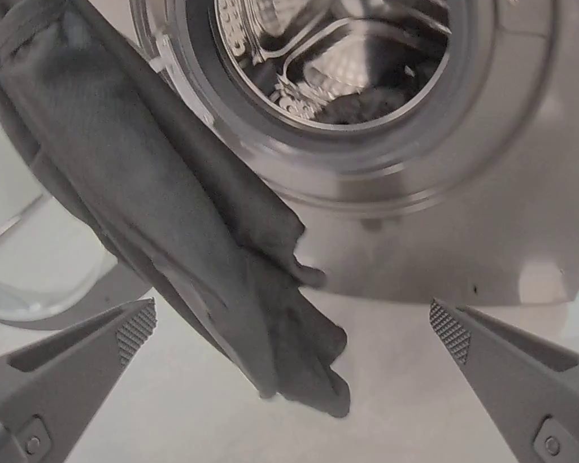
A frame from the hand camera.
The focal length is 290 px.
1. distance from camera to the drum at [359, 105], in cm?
37.9 cm
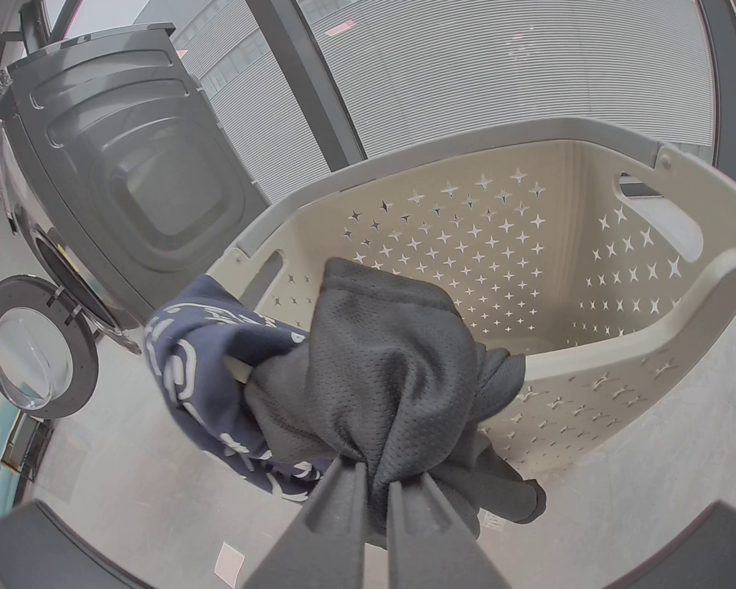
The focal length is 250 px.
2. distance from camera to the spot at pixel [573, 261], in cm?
25.2 cm
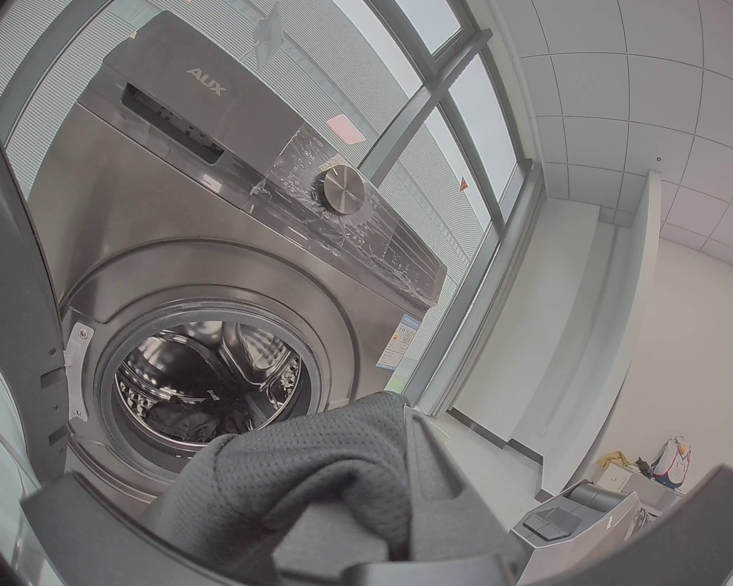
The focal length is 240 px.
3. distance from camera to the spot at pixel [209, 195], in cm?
19.4 cm
